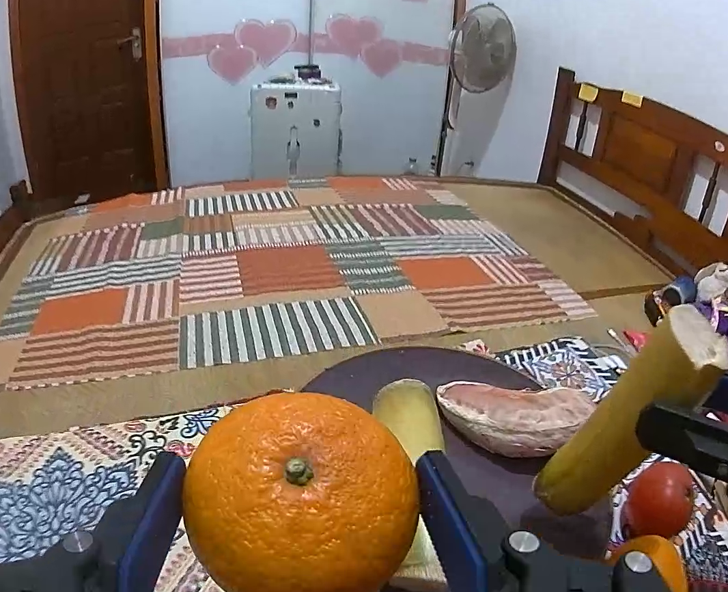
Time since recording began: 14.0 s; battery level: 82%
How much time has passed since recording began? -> 14.0 s have passed since recording began.
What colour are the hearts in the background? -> Pink
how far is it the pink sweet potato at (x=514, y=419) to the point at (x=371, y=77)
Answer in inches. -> 80.6
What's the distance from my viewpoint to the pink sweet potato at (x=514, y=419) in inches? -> 8.6
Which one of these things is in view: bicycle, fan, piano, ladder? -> Fan
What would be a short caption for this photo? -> Gripper holding an orange fruit
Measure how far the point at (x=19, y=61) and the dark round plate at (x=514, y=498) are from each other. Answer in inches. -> 112.9
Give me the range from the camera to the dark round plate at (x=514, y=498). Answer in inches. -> 8.0
